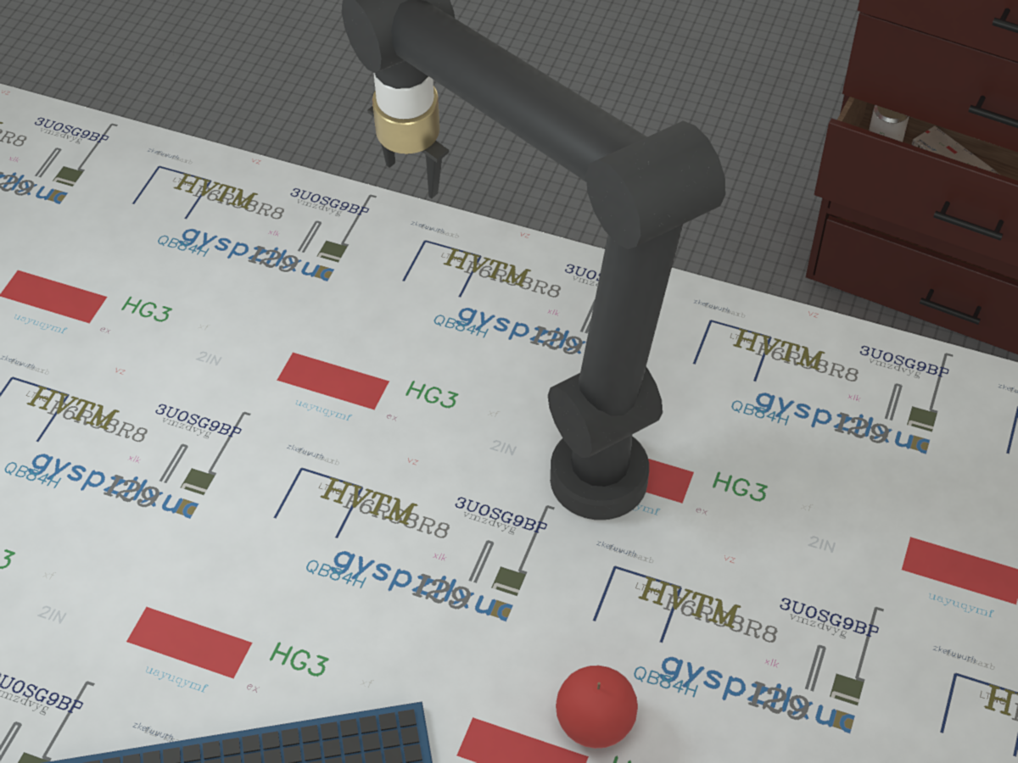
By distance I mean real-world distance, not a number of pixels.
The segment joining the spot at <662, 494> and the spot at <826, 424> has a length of 21 cm.
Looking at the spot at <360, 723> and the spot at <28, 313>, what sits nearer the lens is the spot at <360, 723>.
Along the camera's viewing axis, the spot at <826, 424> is 193 cm out.
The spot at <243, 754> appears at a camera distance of 167 cm.
